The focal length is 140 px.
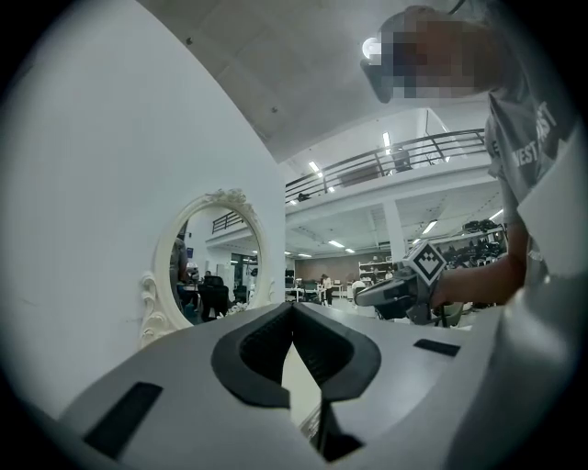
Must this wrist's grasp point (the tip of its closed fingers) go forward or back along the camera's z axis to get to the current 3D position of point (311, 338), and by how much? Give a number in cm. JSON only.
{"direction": "back", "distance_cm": 3.1}

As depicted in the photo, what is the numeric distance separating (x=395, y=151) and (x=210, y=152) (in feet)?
11.147

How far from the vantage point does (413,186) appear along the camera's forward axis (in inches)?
72.52

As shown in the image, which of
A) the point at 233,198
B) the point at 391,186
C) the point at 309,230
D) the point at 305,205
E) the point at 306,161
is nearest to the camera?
the point at 233,198

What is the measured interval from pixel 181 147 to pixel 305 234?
3834 millimetres

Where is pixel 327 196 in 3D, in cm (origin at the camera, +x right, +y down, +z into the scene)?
(71.1, -79.6, 272.3)

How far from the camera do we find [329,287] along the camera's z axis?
507.4 cm

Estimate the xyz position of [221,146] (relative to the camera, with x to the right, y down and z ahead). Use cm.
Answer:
(-37.4, -47.6, 61.6)

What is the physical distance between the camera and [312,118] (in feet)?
10.668

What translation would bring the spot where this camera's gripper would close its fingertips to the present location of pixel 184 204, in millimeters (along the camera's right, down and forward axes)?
(-419, -174, 334)

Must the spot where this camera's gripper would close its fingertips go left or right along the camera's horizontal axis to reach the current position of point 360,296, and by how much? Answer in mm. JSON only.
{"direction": "right", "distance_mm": 132}

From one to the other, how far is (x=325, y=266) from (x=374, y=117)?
5247 millimetres

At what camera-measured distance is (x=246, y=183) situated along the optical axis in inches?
29.01

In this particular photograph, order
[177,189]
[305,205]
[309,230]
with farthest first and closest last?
[309,230] > [305,205] > [177,189]

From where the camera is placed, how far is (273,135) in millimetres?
3846

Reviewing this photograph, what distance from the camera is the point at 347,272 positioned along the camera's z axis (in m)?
5.003

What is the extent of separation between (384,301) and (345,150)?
504.1 cm

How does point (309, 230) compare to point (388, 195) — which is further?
point (309, 230)

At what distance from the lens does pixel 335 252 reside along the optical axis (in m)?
5.263

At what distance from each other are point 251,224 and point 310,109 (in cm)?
418.7

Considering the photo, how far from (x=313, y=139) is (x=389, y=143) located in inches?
98.19

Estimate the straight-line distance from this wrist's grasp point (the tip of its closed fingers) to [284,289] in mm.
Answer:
808

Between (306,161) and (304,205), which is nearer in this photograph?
(304,205)

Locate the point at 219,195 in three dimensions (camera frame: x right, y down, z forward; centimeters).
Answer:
(-31.9, -17.4, 55.2)

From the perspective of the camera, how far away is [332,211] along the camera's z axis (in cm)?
269.1

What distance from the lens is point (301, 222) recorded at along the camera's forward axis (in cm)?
308.8

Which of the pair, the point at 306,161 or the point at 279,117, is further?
the point at 306,161
